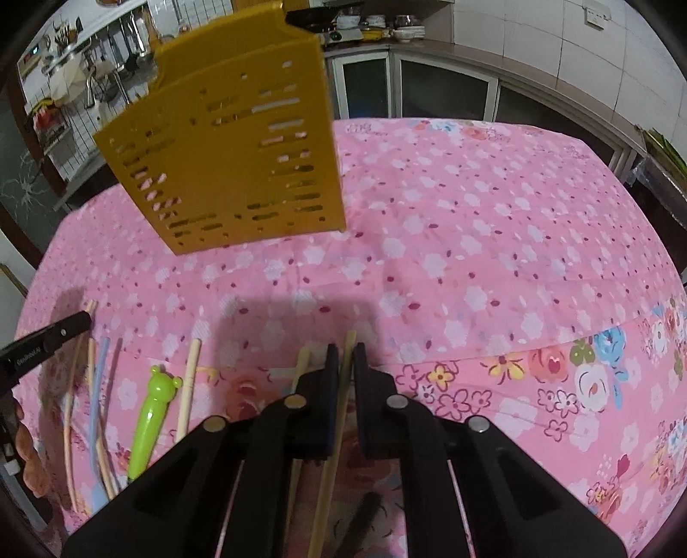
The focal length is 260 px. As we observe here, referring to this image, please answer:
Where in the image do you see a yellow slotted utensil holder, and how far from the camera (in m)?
(227,145), 0.123 m

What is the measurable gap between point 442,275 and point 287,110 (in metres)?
0.129

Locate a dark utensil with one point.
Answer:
[370, 511]

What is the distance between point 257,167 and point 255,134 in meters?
0.022

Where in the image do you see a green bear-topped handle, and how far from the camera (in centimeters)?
(153, 415), 11.4 centimeters

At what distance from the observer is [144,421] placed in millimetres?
109

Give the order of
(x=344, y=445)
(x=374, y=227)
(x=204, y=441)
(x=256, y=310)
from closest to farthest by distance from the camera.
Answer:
(x=204, y=441) < (x=344, y=445) < (x=256, y=310) < (x=374, y=227)

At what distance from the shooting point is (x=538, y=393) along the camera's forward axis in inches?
4.20

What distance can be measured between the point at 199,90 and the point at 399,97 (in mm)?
1265

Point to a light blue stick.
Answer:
[95,386]

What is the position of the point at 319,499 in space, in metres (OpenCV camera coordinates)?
(-0.012, 0.105, 0.095)

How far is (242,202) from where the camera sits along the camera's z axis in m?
0.159

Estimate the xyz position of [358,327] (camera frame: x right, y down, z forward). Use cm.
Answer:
(0.8, 2.5, 14.3)

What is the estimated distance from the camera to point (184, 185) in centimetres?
14.0

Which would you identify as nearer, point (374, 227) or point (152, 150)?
point (152, 150)

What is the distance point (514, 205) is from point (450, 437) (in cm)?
19.9

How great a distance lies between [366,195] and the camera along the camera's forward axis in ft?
0.659

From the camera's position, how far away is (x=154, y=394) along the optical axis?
0.119m

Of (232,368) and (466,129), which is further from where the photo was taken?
(466,129)

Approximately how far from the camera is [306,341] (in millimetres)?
142

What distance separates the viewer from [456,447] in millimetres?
59
